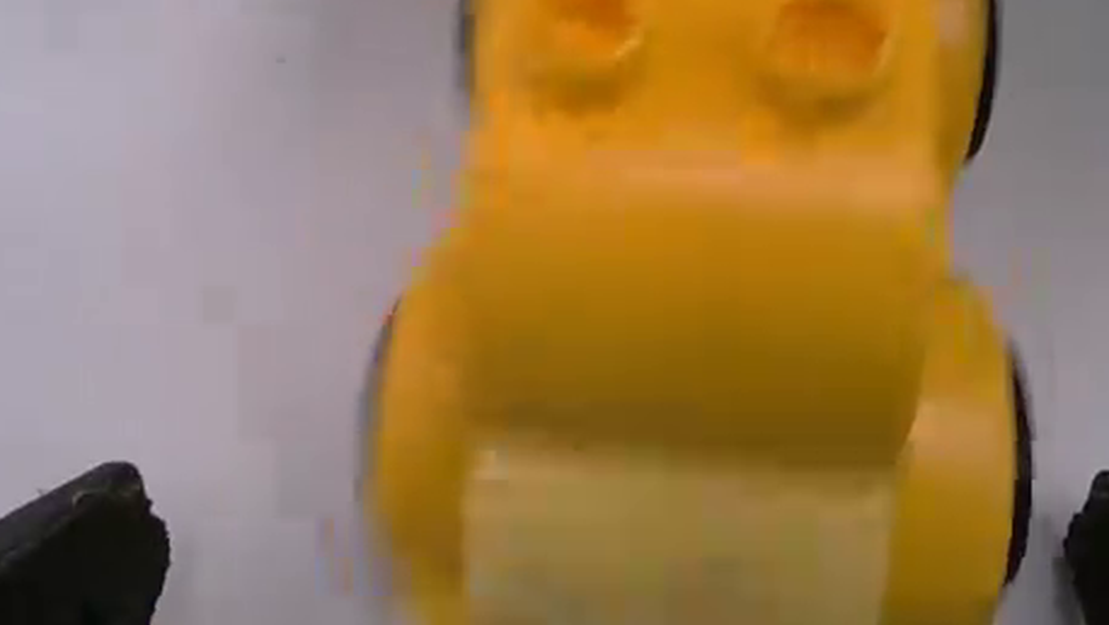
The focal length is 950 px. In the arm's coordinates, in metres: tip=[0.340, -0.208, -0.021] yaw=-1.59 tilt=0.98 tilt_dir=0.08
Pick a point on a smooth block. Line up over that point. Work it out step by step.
Smooth block: at (696, 316)
Spot straight below the gripper: (611, 521)
Error right in the image ≈ 0.012 m
Error up in the image ≈ 0.008 m
Image right, in the arm's axes = (cos(yaw), sin(yaw)) = (cos(-1.59), sin(-1.59)) = (-0.019, -1.000)
Image up, in the arm's axes = (-sin(yaw), cos(yaw)) = (1.000, -0.019)
Move = error right × image right + error up × image up = 0.012 × (-0.019, -1.000) + 0.008 × (1.000, -0.019) = (0.008, -0.012) m
Target = tip + move = (0.340, -0.208) + (0.008, -0.012) = (0.348, -0.220) m
Length of the move = √(0.008² + (-0.012)²) = 0.014 m
Lined up already (within 0.02 m)? 0.014 < 0.02, so yes
